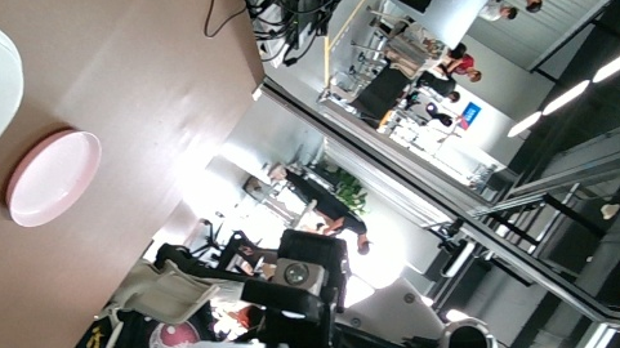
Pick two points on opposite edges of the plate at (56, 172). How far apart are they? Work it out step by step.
Actual size ≈ 19.2 cm
Opposite edges: (11, 217), (93, 135)
Size in pixels = sqrt((93 - 11)^2 + (217 - 135)^2) = 116 px
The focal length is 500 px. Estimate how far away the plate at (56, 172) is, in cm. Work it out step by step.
Depth = focal length * actual size / size in pixels = 500 * 19.2 / 116 = 82.8 cm
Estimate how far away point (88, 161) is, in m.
0.915
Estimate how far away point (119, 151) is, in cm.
101.9
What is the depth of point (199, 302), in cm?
264.8
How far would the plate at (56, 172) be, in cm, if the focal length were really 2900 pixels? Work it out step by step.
Depth = focal length * actual size / size in pixels = 2900 * 19.2 / 116 = 480.0 cm
